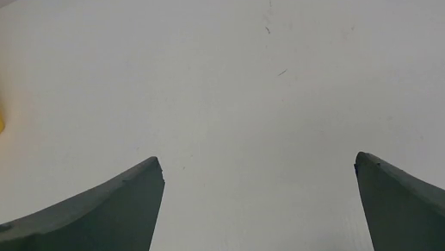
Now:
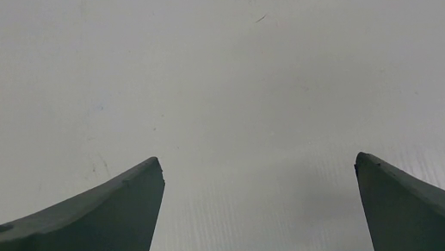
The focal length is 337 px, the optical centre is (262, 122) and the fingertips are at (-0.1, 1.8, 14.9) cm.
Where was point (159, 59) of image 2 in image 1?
[191, 107]
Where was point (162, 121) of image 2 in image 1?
[190, 160]
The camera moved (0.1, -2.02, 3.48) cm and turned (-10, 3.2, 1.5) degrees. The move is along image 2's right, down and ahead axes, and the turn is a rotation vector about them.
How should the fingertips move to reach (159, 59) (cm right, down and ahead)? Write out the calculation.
Match in image 1: (191, 107)
Lens distortion: small, but the parallax is too slight for a reliable depth
Depth by eye: about 37.0 cm
Right of the camera = (x - centre x) * depth / focal length = (159 - 262) * 37.0 / 337 = -11.3 cm
Down from the camera = (y - centre y) * depth / focal length = (59 - 122) * 37.0 / 337 = -6.9 cm
From the fingertips = (right, down, depth) - fingertips = (-11.3, -6.9, 37.0) - (-0.1, 1.8, 14.9) = (-11.2, -8.7, 22.1) cm
If I closed now, would that point be between the fingertips? no
